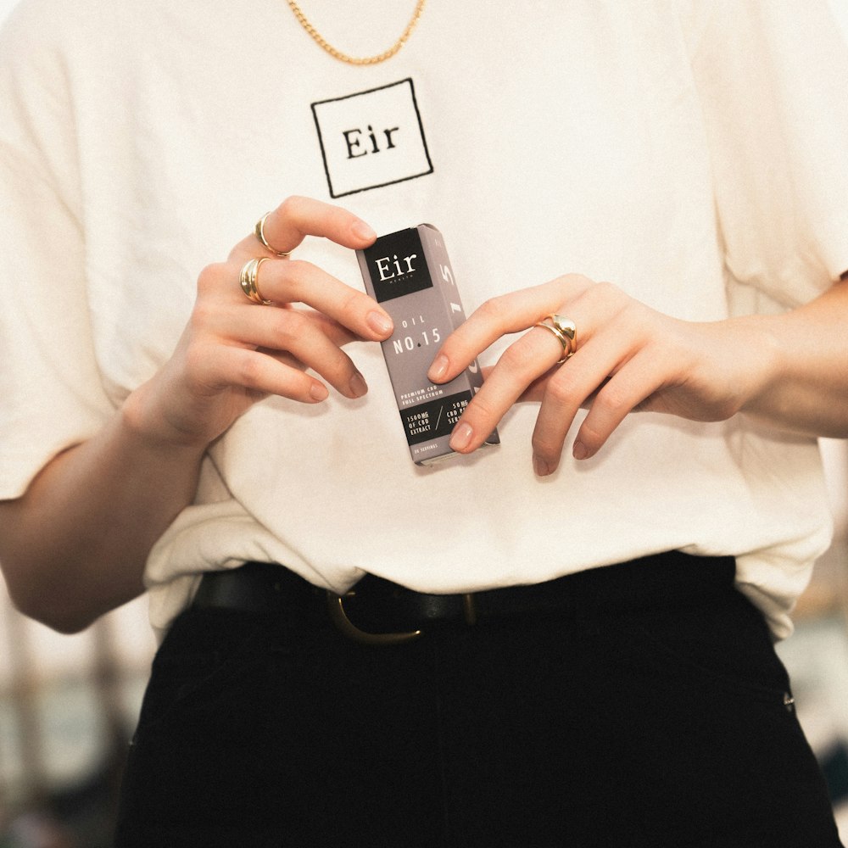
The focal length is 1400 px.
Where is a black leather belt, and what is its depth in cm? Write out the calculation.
Location: (426, 610)
Endpoints: (197, 606), (731, 585)
Size in pixels = sqrt((731 - 197)**2 + (606 - 585)**2) = 534 px
Real size ~ 25.7 cm
Distance = focal length * real size / size in pixels = 1400 * 25.7 / 534 = 67.4 cm
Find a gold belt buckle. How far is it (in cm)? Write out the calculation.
Location: (355, 630)
Endpoints: (327, 607), (411, 641)
Size in pixels = sqrt((411 - 327)**2 + (641 - 607)**2) = 91 px
Real size ~ 4.4 cm
Distance = focal length * real size / size in pixels = 1400 * 4.4 / 91 = 67.7 cm
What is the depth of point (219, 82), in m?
0.752
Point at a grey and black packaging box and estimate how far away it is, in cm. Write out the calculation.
Location: (421, 334)
Endpoints: (402, 231), (441, 458)
Size in pixels = sqrt((441 - 402)**2 + (458 - 231)**2) = 230 px
Real size ~ 10.2 cm
Distance = focal length * real size / size in pixels = 1400 * 10.2 / 230 = 62.1 cm
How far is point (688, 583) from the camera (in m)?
0.670
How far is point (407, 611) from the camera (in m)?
0.669
